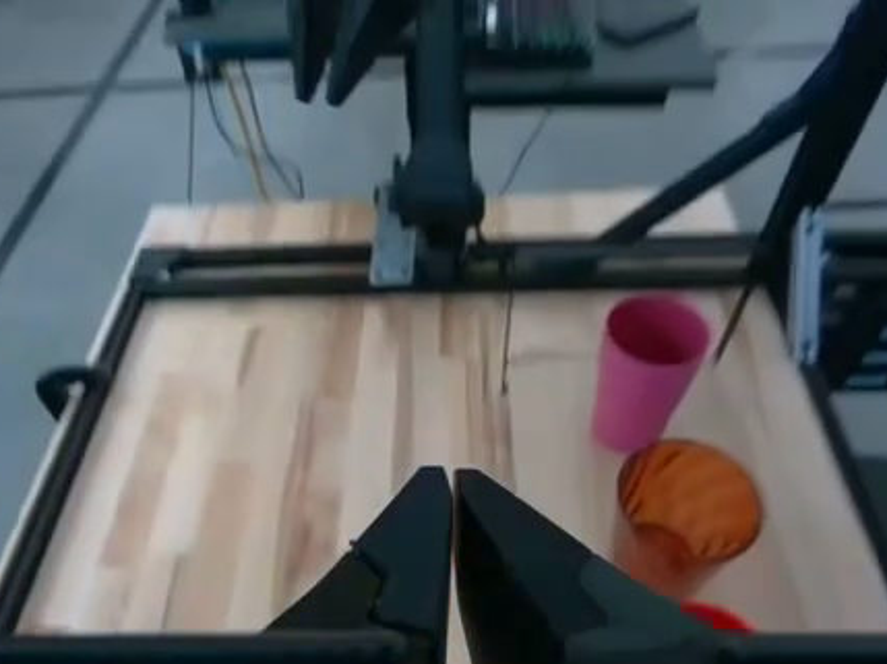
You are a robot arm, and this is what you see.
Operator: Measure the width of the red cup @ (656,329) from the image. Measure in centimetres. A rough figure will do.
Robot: 7 centimetres
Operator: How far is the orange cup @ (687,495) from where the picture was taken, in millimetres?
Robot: 446 millimetres
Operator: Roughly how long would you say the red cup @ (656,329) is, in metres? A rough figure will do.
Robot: 0.14 metres
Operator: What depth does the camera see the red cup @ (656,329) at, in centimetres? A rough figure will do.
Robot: 58 centimetres
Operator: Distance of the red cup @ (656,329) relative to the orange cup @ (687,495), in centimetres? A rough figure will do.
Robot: 18 centimetres
